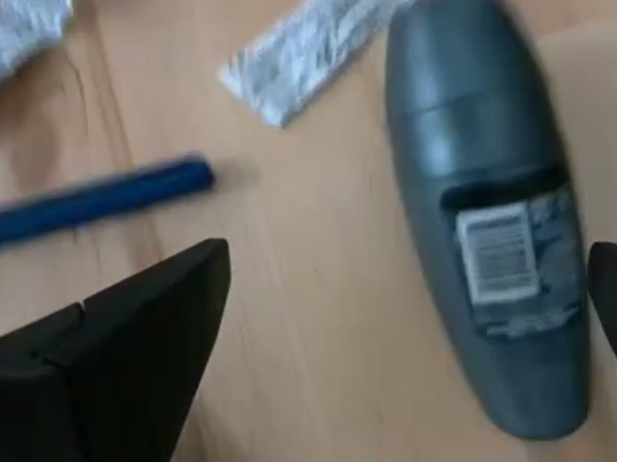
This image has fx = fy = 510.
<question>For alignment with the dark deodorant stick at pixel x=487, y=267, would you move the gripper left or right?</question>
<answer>right</answer>
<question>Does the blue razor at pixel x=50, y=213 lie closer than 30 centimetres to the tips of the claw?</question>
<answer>yes</answer>
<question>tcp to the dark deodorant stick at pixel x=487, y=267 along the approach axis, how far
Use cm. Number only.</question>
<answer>0.9</answer>
